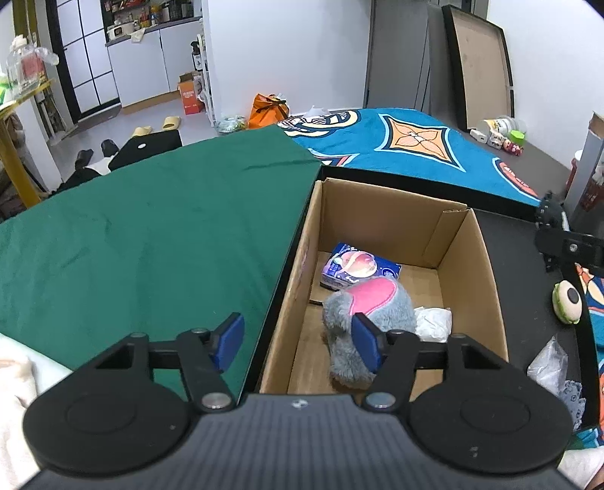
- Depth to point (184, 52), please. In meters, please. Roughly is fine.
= 1.82
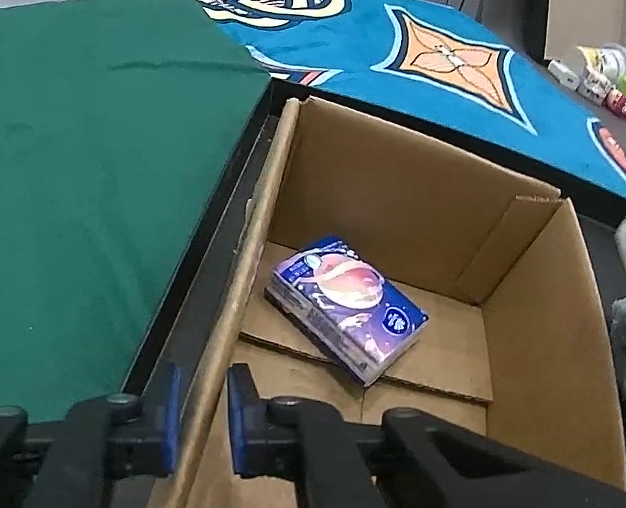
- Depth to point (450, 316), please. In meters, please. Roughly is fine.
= 0.30
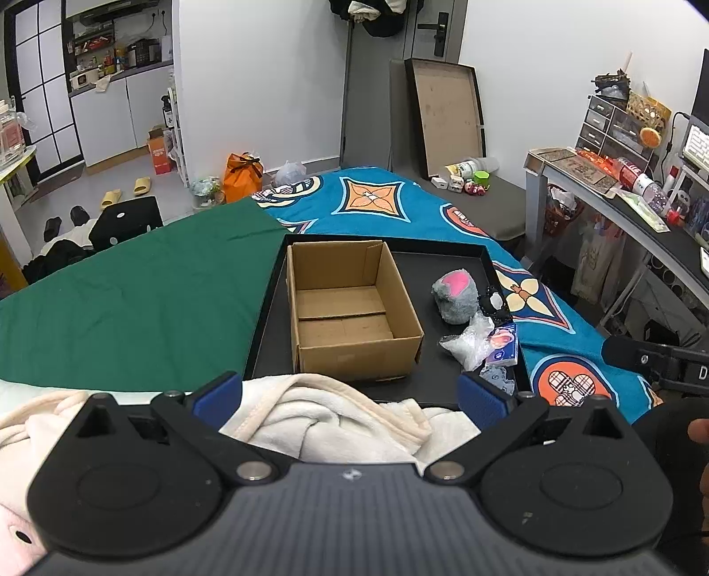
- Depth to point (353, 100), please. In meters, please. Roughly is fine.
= 1.66
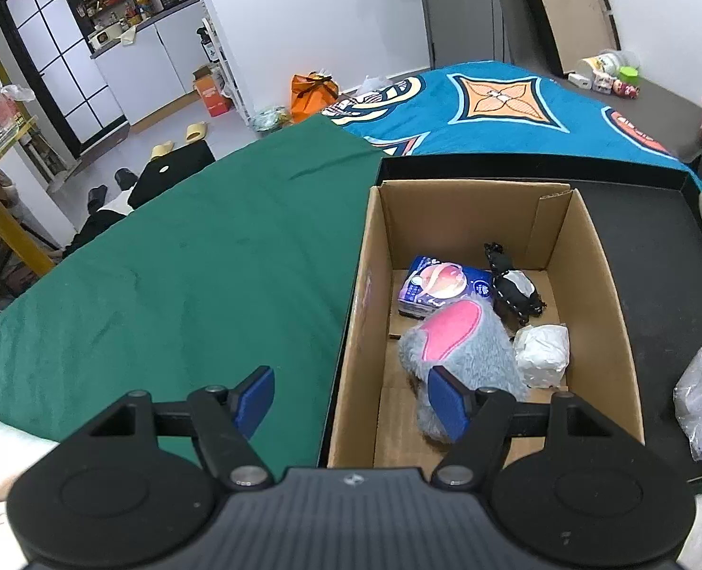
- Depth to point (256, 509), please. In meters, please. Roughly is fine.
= 0.05
